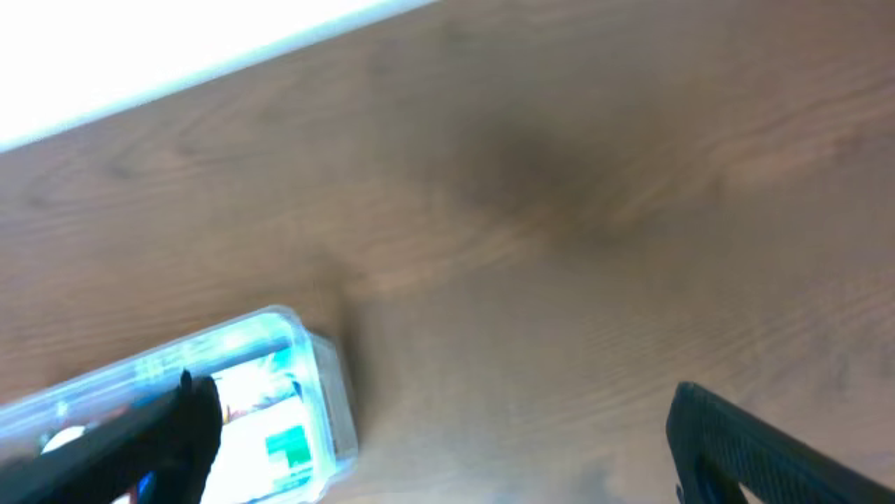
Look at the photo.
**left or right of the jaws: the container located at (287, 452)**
To reach the container located at (287, 452), the hand has to go left.

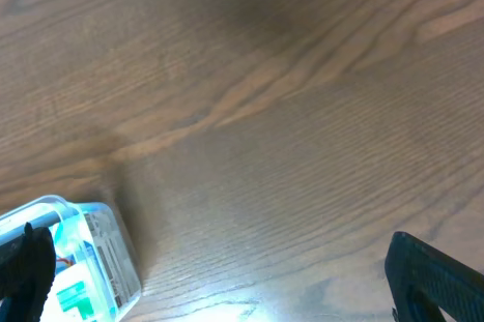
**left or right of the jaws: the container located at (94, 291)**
To reach the container located at (94, 291), the hand has to go left.

